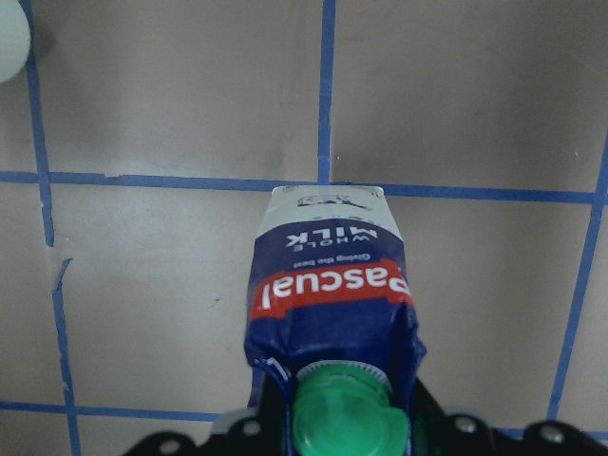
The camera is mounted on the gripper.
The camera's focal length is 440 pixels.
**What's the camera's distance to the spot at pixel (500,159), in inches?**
14.6 inches

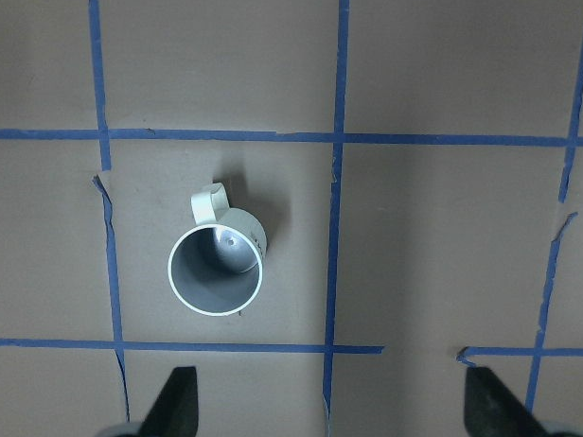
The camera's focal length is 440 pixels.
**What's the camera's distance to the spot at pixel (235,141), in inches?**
17.5 inches

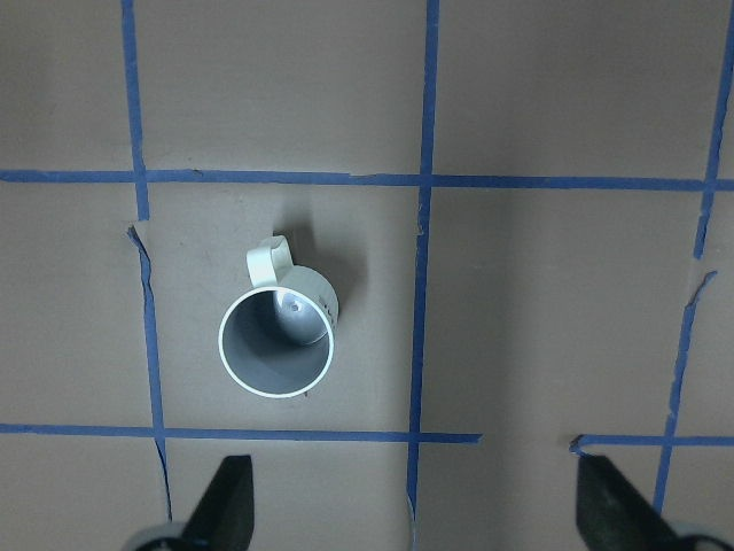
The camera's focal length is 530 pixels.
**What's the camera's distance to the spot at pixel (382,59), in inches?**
16.5 inches

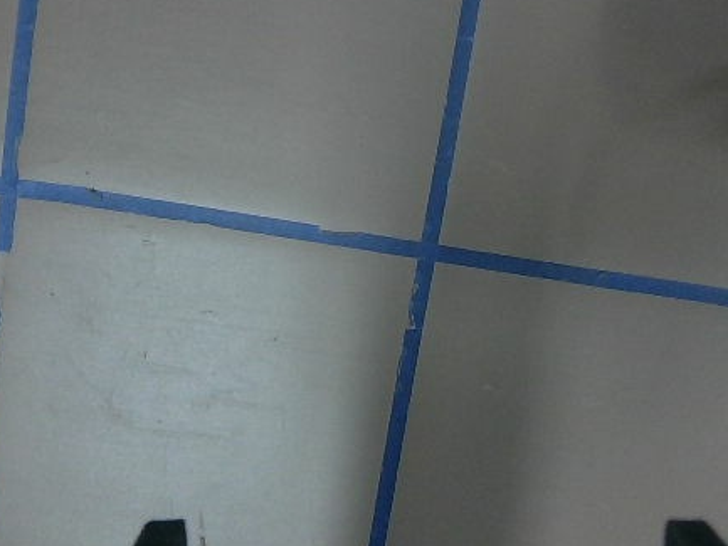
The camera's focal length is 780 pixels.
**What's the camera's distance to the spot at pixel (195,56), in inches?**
16.7 inches

